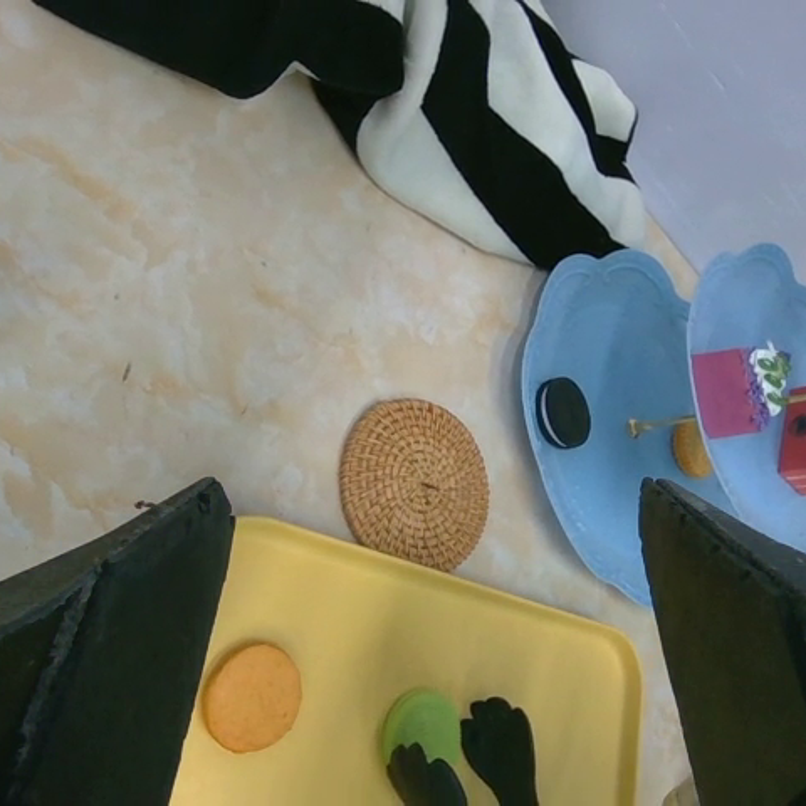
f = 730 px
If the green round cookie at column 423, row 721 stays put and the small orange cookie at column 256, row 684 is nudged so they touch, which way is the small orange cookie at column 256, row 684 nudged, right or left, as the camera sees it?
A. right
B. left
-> A
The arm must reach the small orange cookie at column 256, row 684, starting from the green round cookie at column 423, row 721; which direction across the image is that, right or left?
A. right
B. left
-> B
